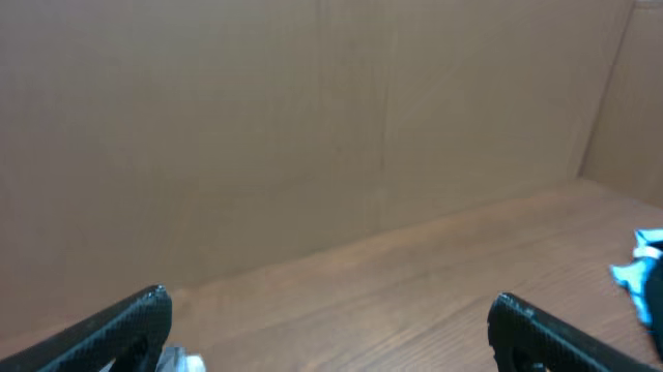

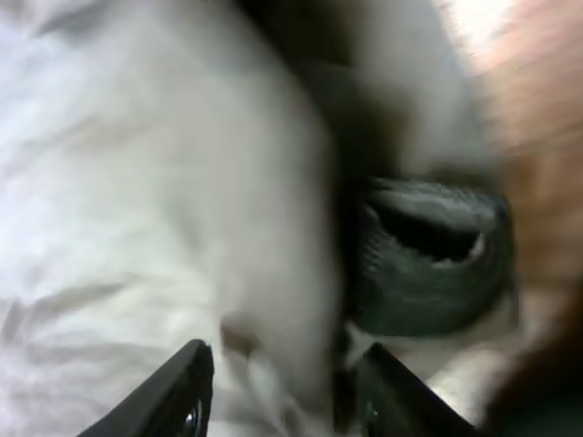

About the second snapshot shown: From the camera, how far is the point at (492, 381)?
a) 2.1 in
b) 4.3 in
b) 4.3 in
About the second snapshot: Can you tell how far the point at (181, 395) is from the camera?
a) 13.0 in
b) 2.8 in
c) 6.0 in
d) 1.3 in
b) 2.8 in
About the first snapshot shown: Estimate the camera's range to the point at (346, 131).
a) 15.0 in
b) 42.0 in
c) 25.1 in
c) 25.1 in
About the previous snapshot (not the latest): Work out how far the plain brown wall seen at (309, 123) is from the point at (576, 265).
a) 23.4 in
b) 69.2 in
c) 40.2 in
a) 23.4 in
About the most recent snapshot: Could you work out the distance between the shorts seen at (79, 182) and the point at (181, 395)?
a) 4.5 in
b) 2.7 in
a) 4.5 in
